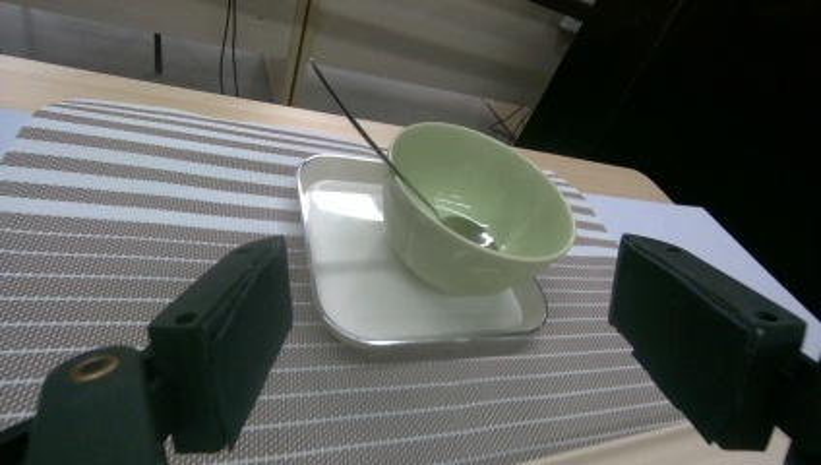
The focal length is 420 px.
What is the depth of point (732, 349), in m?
0.067
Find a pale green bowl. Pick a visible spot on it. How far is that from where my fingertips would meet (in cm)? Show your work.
Where the fingertips would meet: at (446, 260), depth ≈ 11.4 cm
Pale green bowl: at (471, 175), depth ≈ 29.8 cm
Ahead = object depth - fingertip depth = 29.8 - 11.4 = 18.4 cm
Right of the fingertips ≈ 3.3 cm
Down from the fingertips ≈ -4.8 cm
Straight-line distance = √(ahead² + right² + down²) = √(18.4² + 3.3² + (-4.8)²) = 19.3 cm
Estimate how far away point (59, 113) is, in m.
0.260
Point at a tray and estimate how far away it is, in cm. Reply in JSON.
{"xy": [384, 309], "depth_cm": 24.0}
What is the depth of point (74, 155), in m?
0.240
